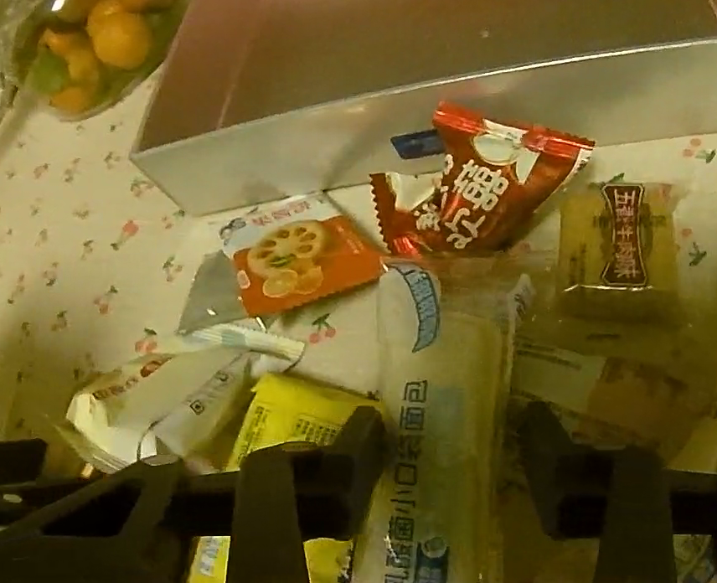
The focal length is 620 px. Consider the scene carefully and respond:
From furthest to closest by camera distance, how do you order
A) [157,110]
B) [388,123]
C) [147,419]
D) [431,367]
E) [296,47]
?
[296,47] → [157,110] → [388,123] → [147,419] → [431,367]

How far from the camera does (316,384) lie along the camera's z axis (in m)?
0.203

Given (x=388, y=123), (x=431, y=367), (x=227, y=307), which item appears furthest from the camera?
(x=227, y=307)

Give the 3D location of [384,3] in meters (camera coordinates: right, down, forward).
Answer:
(0.010, -0.148, 0.300)

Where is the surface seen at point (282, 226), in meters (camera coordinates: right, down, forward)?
(-0.028, -0.024, 0.230)

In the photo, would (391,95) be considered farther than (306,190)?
No

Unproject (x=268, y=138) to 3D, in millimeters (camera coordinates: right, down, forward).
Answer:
(-34, -56, 227)

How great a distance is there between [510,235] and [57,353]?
0.221 metres

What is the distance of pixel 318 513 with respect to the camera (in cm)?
9.6

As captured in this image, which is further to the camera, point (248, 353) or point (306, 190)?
point (306, 190)

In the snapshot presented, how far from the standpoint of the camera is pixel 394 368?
168 millimetres

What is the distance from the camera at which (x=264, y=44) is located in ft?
1.064

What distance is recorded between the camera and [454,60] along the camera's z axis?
260 millimetres

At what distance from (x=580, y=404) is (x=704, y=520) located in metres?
0.084

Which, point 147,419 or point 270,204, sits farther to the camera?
point 270,204

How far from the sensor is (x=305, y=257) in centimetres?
21.2

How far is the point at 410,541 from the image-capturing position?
0.146 m

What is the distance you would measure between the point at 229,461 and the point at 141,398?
3.5cm

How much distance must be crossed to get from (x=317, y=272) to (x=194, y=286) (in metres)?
0.074

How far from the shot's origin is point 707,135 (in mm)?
197

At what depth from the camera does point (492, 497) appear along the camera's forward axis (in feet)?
0.473

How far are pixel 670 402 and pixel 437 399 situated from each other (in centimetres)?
6.6

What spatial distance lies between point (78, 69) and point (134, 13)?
4.9cm
